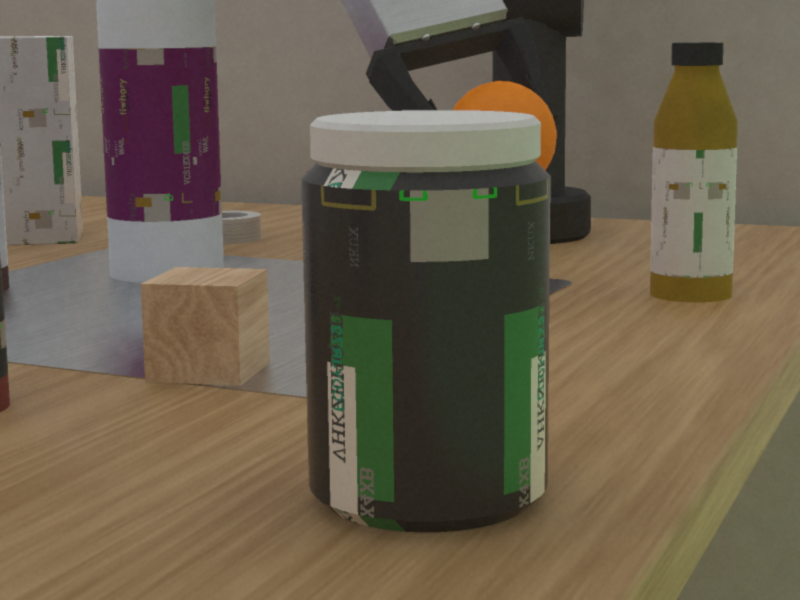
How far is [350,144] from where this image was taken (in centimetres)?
46.2

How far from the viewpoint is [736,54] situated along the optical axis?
1.189 m

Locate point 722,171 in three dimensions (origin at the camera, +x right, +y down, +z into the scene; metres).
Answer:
(0.189, -0.075, 0.848)

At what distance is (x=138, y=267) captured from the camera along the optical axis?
3.086 ft

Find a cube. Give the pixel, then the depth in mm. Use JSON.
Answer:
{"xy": [205, 325], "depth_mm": 671}

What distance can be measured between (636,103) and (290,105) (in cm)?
32.9

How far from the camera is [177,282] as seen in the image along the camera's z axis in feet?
2.216

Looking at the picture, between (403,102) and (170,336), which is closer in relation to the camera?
(170,336)

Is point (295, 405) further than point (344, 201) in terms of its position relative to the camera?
Yes

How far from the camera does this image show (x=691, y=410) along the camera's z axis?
0.625 meters

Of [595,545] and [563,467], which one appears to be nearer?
[595,545]

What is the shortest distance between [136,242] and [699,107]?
1.199 feet

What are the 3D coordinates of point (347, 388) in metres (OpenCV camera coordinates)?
(-0.017, 0.029, 0.475)

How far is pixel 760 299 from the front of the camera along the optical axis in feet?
2.843

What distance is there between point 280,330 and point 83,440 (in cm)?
21.5

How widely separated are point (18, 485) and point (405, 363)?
166mm

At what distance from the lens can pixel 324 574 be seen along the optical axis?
17.52 inches

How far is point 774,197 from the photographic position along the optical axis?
119.8cm
